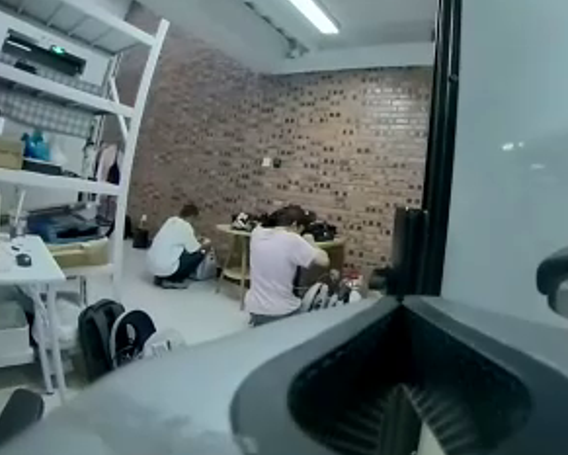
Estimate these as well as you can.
1. Say whether point column 340, row 38 is located less than 140cm from the camera that shot this. Return JSON.
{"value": false}
2. Say whether point column 506, row 170 is located less than 10cm from the camera that shot this. Return JSON.
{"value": false}
3. Say whether point column 418, row 122 is located less than 470cm from the camera that shot this. Return JSON.
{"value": true}
4. Say whether point column 424, row 243 is located less than 34cm from the camera that shot this. Return JSON.
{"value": true}
5. Say whether point column 438, row 211 is located less than 8.5cm from the camera that shot this. Return JSON.
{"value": false}
6. Say whether point column 561, row 352 is located less than 3cm from the camera that shot this. Return JSON.
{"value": false}
7. How much distance separates the camera from point column 545, row 344? Give it in cm. Return JSON.
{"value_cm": 6.3}
